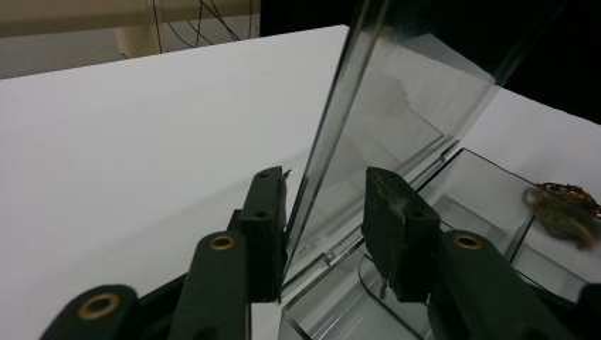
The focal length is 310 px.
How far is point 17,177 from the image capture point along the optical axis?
0.200 m

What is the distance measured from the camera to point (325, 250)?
0.127 m

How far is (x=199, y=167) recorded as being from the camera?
0.235 meters

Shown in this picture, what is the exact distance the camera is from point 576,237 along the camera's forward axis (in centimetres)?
19.3

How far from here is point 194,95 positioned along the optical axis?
1.033 ft

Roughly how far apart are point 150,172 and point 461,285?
0.714 ft

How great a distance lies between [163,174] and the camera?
0.223 metres

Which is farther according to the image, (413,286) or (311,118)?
(311,118)

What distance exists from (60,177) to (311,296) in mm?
189

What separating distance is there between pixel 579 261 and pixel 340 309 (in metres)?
0.162

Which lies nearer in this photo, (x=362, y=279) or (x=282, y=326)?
(x=282, y=326)

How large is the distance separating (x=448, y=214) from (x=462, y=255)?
0.622ft

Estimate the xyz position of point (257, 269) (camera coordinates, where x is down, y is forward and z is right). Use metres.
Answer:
(0.024, 0.074, -0.010)

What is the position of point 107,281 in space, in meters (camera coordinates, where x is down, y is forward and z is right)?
(0.058, 0.159, -0.101)

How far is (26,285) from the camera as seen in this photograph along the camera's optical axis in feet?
0.494

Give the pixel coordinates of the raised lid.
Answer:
[397, 114]

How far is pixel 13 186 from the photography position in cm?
19.4

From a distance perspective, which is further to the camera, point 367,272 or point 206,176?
point 206,176
